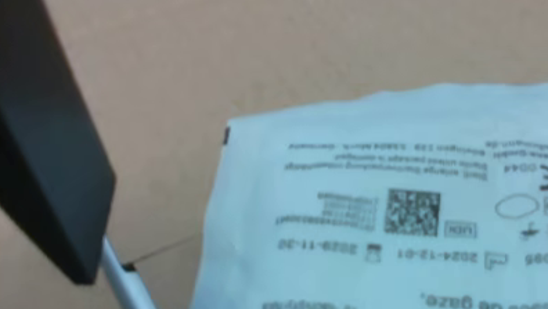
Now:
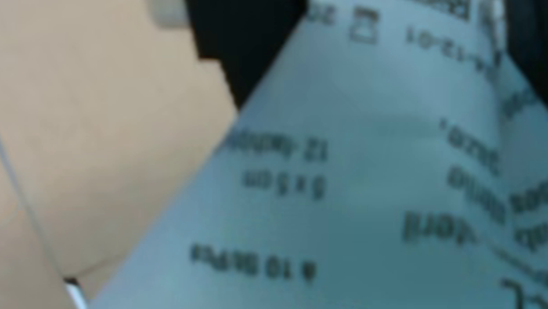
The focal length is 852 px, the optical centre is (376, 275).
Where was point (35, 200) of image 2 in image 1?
hidden
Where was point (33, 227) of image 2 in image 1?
hidden
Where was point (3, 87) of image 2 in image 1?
hidden
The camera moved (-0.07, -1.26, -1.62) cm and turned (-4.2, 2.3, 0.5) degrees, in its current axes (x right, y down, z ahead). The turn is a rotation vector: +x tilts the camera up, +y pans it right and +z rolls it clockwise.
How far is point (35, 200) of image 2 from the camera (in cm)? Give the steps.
Match in image 1: hidden, so can't triangulate
Estimated depth ≈ 19.1 cm
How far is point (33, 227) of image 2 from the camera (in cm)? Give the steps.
Match in image 1: hidden, so can't triangulate
Estimated depth ≈ 18.6 cm
